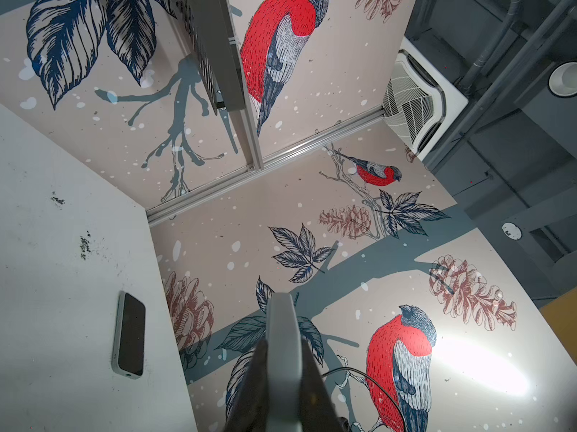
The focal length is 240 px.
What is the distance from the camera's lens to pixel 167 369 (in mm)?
567

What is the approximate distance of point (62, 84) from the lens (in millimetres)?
434

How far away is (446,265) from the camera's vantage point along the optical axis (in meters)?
0.738

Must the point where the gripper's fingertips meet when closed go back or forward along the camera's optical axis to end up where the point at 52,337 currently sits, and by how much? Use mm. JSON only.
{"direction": "forward", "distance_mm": 235}

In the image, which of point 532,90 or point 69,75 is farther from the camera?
point 532,90

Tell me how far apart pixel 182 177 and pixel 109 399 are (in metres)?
0.564

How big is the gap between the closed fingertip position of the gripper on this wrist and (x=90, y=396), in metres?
0.433

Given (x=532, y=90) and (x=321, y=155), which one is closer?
(x=321, y=155)

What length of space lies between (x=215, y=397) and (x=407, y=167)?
89.3 centimetres

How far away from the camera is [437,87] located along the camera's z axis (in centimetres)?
202.1

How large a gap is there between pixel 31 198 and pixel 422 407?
3.059ft

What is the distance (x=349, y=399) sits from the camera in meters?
0.646

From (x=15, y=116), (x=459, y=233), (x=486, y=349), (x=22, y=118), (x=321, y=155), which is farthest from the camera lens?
(x=321, y=155)

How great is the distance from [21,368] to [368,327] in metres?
0.691

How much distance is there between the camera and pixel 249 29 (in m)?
0.517

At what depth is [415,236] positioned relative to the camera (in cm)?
77.3

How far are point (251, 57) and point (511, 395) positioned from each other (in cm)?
101.5

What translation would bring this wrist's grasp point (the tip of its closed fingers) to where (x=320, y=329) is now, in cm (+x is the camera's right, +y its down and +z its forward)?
(9.4, 25.1, 60.5)

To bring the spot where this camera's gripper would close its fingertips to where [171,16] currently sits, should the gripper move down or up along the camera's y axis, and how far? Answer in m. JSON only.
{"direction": "up", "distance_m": 0.394}

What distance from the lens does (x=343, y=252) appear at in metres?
0.771

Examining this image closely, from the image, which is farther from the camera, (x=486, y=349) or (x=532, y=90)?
(x=532, y=90)

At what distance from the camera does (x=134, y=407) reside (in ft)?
1.395

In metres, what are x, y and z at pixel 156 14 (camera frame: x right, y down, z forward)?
(-0.239, -0.340, 0.423)

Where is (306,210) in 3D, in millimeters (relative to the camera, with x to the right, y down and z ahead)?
(58, -20, 831)

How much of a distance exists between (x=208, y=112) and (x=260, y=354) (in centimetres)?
66.4

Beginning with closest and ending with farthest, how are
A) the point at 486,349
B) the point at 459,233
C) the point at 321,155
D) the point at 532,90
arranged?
1. the point at 486,349
2. the point at 459,233
3. the point at 321,155
4. the point at 532,90

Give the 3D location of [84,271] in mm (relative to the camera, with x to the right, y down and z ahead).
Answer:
(-373, 94, 433)
